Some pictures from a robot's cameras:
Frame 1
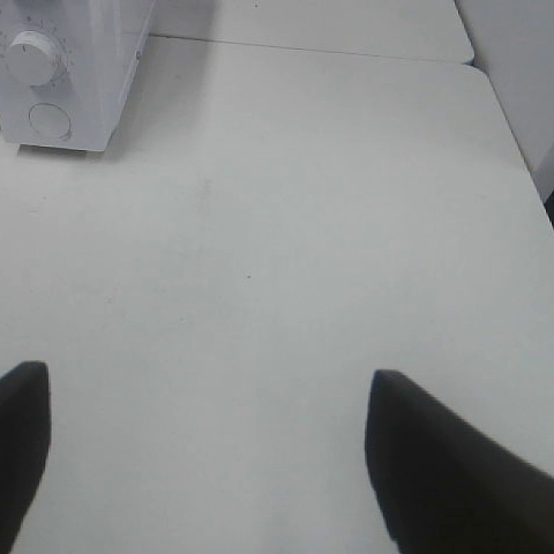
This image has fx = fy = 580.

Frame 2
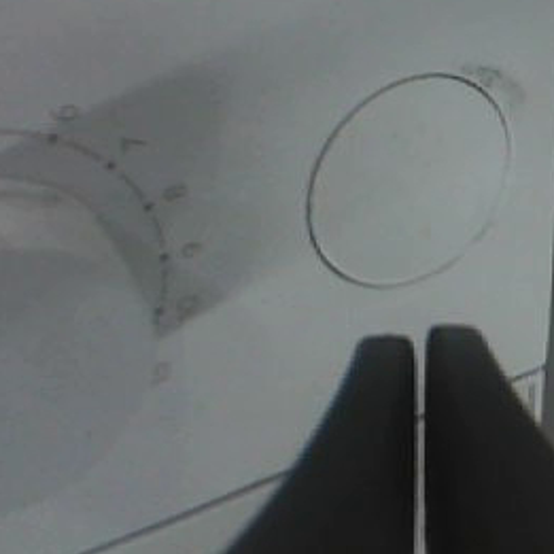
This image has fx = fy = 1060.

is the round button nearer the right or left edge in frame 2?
Right.

